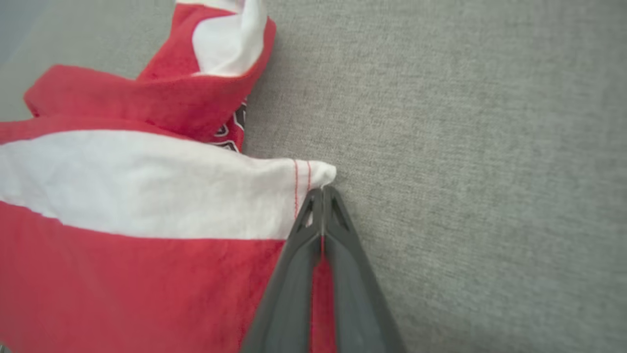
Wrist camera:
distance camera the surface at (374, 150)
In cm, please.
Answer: 10 centimetres
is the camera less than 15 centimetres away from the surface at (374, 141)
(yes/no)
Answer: yes
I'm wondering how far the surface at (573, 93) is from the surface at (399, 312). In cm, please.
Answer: 11 centimetres
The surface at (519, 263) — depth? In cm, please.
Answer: 8 centimetres
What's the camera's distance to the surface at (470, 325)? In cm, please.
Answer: 8 centimetres
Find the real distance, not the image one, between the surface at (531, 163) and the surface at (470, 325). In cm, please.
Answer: 6 centimetres
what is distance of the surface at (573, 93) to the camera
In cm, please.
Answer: 9 centimetres
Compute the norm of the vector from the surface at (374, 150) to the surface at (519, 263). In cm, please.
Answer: 6 centimetres
